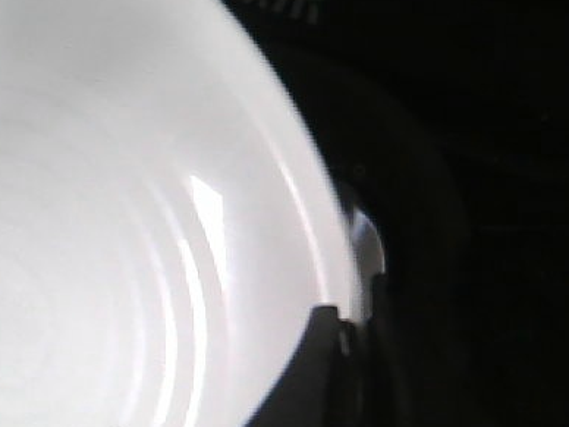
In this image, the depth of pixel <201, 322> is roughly 14.4 centimetres.
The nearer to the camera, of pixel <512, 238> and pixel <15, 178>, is pixel <15, 178>.
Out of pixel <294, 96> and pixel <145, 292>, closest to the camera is pixel <145, 292>.
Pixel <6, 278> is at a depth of 15.3 centimetres.
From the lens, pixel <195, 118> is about 13.8 centimetres away.
